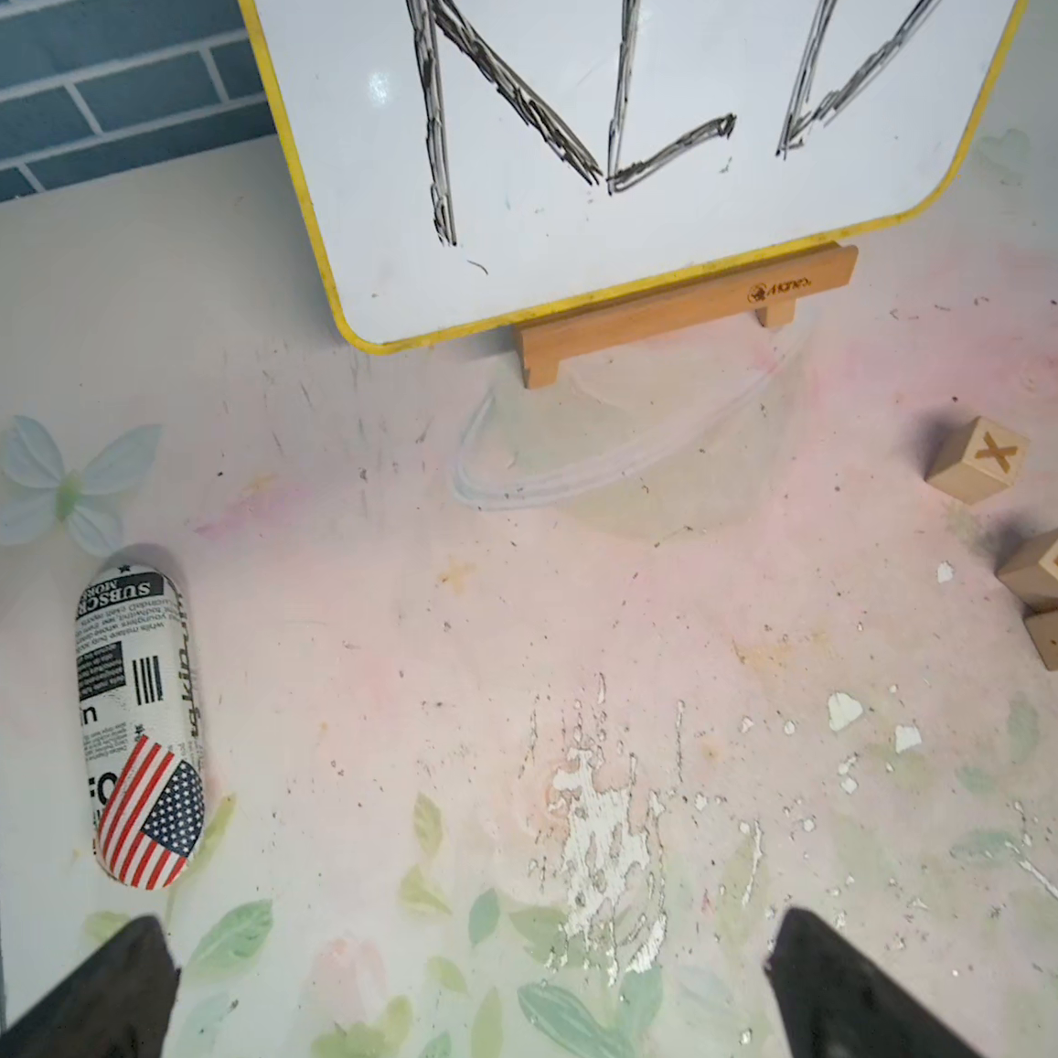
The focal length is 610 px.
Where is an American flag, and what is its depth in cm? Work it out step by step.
Pixel: (151, 820)
Opposite edges: (110, 797), (198, 838)
Size in pixels = sqrt((198 - 110)**2 + (838 - 797)**2) = 97 px
Real size ~ 5.0 cm
Distance from the camera = focal length * real size / size in pixels = 610 * 5.0 / 97 = 31.4 cm
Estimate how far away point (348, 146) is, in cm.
27.3
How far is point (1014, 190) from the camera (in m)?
0.409
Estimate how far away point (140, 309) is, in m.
0.420
